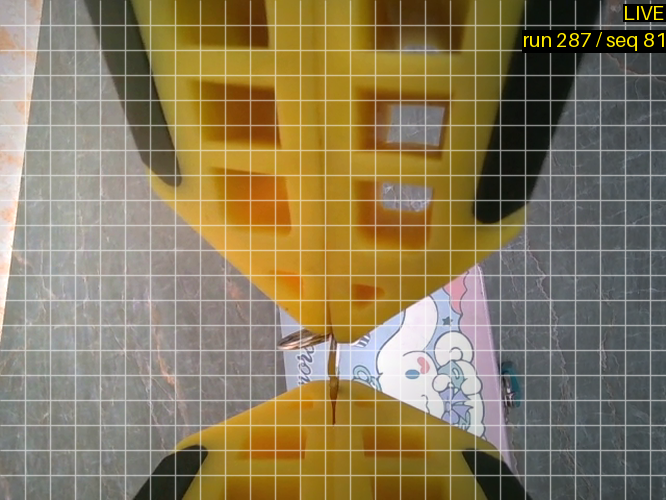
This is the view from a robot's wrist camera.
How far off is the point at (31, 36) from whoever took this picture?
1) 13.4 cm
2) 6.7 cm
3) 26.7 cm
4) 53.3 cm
4
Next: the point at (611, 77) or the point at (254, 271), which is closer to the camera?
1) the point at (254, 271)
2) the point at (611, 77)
1
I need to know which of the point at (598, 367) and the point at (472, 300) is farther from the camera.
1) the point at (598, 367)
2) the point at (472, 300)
1
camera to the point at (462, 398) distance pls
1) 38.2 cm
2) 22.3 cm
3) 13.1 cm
2
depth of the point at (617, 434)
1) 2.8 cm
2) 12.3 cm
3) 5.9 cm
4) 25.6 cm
4
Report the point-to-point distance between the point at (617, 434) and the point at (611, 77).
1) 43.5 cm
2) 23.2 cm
2
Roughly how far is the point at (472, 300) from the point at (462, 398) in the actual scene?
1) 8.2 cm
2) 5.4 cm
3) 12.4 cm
2
